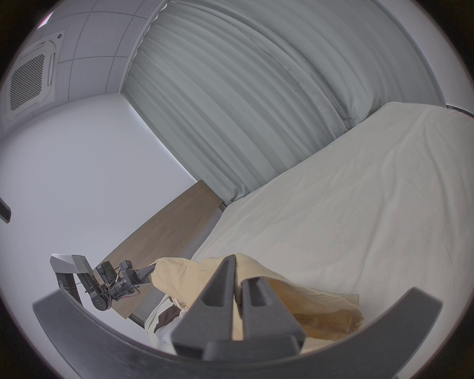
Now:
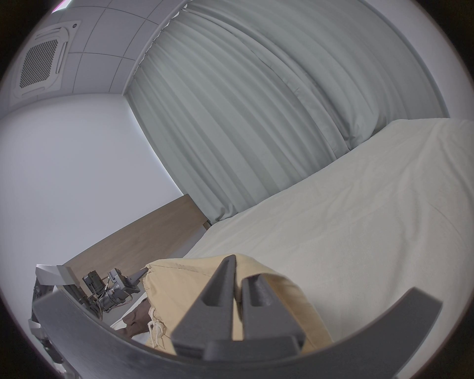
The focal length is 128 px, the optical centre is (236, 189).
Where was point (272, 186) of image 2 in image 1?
[280, 165]
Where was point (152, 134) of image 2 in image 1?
[159, 127]
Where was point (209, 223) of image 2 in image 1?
[225, 205]
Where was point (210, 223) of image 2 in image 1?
[225, 204]
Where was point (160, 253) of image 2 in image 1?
[186, 236]
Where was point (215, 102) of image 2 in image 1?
[220, 92]
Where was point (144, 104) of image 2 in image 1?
[145, 99]
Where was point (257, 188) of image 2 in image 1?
[267, 167]
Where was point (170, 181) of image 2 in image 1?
[183, 170]
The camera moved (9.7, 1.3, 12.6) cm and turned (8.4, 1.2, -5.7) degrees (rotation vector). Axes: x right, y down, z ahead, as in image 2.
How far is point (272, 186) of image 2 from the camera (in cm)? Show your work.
Same point in image 1: (280, 165)
Lens distortion: small
Without the rotation = (280, 165) rotated by (-8.4, -1.2, 5.7) degrees = (278, 188)
Disparity in x = 278 - 272 = 6 px, too small to triangulate
Estimated depth ≈ 106.6 cm
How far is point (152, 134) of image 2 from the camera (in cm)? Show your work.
Same point in image 1: (159, 127)
Lens distortion: too large to triangulate
Estimated depth ≈ 132.1 cm
